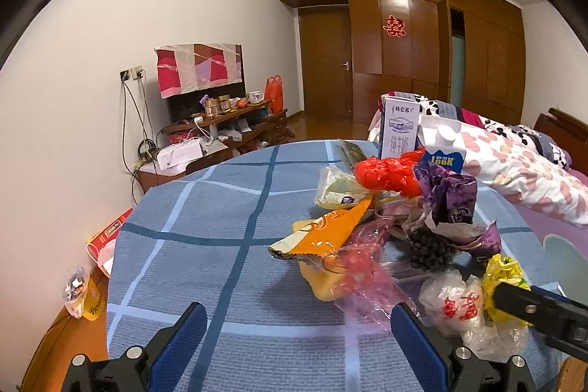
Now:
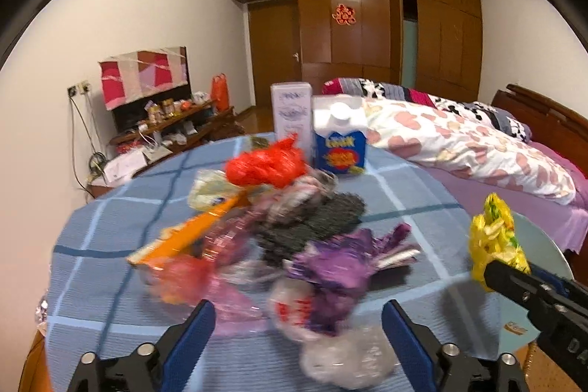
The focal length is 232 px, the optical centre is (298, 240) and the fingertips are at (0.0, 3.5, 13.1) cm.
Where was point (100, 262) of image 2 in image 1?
[190, 247]
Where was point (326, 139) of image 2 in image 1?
[432, 156]
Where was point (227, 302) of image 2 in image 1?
[389, 298]
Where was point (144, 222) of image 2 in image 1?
[246, 211]
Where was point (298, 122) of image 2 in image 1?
[404, 135]
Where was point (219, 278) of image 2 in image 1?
[381, 275]
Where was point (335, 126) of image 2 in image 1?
[442, 146]
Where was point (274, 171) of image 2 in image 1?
[409, 180]
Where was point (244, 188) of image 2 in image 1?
[371, 191]
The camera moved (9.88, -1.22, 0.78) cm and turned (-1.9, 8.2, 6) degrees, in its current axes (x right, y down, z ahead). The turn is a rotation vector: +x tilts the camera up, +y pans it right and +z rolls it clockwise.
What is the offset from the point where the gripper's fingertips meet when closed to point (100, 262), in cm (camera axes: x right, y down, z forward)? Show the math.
Match in image 1: (190, 247)
Lens distortion: too large to triangulate
Estimated depth ~ 21.0 cm
Right of the camera ~ -24.9 cm
Down from the camera ~ 2.7 cm
From the fingertips = (right, down, depth) - fingertips = (-24.9, 2.7, 21.0) - (0.0, 3.5, 13.1) = (-24.9, -0.8, 7.9) cm
Between the fingers? no
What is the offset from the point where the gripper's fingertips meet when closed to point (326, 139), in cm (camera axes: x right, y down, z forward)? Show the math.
Match in image 1: (432, 156)
Lens distortion: too large to triangulate
Estimated depth ~ 28.9 cm
Right of the camera ~ 3.7 cm
Down from the camera ~ -13.6 cm
From the fingertips = (right, down, depth) - fingertips = (3.7, -13.6, 28.9) - (0.0, 3.5, 13.1) = (3.7, -17.1, 15.8) cm
Between the fingers? no
